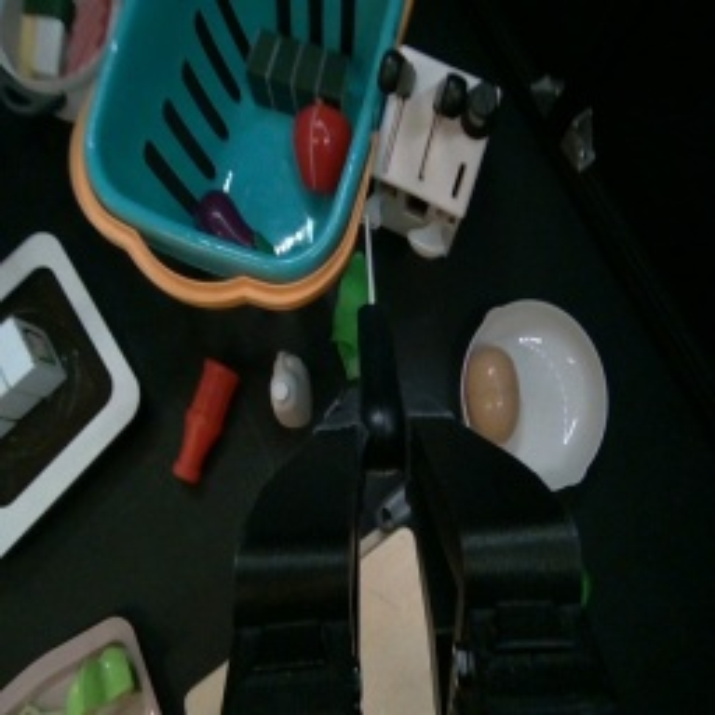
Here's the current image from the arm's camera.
| knife in view | yes |
| basket (x, y) | (241, 127) |
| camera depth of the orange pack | not in frame |
| the spot at (244, 618) observed depth | 3in |
